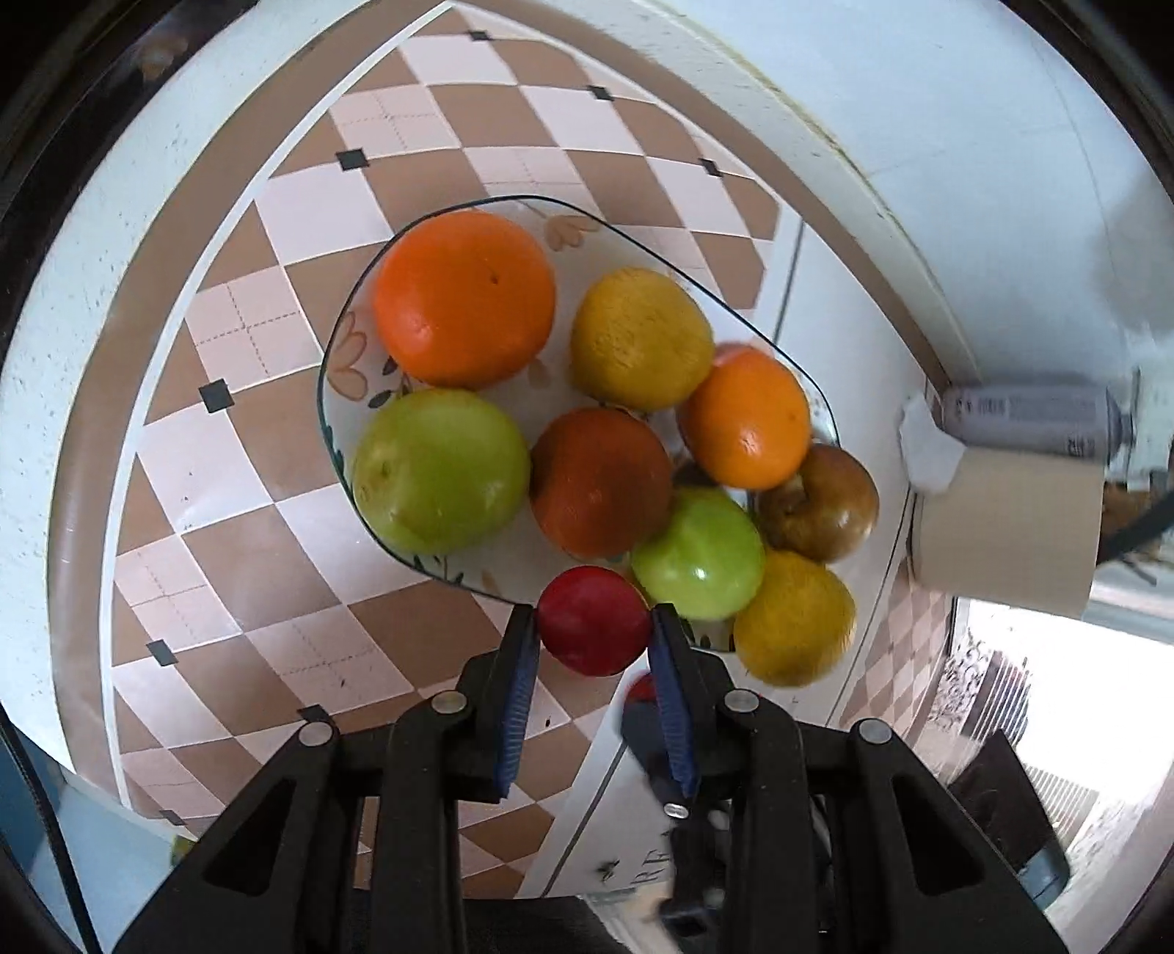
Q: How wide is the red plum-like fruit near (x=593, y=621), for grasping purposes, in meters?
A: Roughly 0.029 m.
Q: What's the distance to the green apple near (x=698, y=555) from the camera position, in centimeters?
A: 17.1 cm or so.
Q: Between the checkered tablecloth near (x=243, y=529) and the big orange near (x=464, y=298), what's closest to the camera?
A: Pretty sure it's the big orange.
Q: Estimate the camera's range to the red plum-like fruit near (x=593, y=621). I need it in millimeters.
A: It's 113 mm away.
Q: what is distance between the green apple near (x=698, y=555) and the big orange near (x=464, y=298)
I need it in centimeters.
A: I'd say 12.4 cm.
